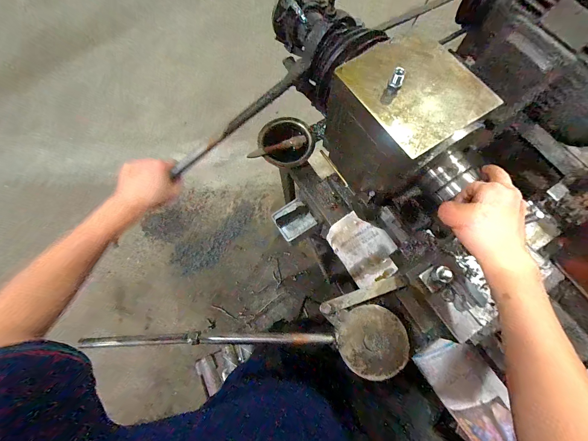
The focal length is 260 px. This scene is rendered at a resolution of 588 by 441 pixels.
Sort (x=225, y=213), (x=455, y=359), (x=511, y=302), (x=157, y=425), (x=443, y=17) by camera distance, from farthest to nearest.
(x=225, y=213), (x=443, y=17), (x=455, y=359), (x=157, y=425), (x=511, y=302)

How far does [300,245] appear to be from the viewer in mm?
1291

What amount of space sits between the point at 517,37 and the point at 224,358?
887 mm

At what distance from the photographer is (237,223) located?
1400 mm

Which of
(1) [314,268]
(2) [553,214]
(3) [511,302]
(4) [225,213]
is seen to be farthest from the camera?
(4) [225,213]

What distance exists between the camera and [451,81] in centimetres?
35.5

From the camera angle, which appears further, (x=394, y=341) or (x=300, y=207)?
(x=300, y=207)

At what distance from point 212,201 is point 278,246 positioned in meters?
0.47

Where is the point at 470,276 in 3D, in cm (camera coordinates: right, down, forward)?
(25.1, 8.0, 36.6)

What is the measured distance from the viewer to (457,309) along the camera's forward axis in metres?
0.36

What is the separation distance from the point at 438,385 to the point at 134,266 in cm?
144.6

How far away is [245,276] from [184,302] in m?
0.32

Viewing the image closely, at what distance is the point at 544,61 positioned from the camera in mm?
421

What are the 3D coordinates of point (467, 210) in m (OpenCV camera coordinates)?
(0.203, -0.012, 0.301)

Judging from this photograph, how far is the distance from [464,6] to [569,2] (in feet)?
0.62

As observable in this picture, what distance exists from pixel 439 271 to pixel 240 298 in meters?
1.11

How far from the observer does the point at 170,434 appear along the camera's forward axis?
0.32m

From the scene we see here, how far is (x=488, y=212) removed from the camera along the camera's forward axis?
289mm

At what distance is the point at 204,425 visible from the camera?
0.35 m

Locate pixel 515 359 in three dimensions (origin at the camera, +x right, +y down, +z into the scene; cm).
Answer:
(22.3, 14.0, 25.8)

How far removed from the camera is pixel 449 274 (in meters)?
0.31

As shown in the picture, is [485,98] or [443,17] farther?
[443,17]

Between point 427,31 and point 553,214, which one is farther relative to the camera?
point 427,31
